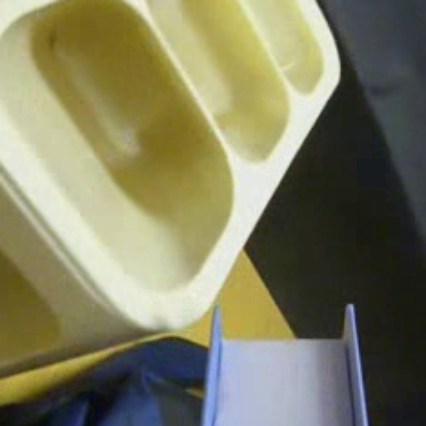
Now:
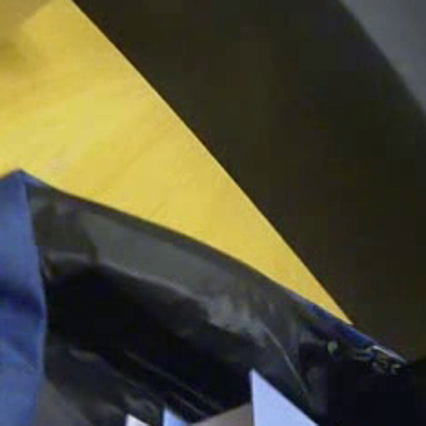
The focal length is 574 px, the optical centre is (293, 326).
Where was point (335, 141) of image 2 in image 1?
[337, 236]
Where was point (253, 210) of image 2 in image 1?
[250, 276]
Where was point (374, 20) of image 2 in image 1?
[400, 142]
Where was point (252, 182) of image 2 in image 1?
[254, 254]
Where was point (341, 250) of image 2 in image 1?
[317, 319]
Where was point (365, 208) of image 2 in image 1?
[346, 292]
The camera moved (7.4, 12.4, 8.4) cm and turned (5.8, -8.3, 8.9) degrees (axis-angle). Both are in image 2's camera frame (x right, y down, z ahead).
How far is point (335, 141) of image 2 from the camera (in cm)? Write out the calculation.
In image 1: (337, 236)
Lens distortion: too large to triangulate
Depth by eye: about 46.7 cm
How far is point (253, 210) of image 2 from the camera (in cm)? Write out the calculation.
In image 1: (250, 276)
Lens distortion: too large to triangulate
Depth by eye: about 52.3 cm
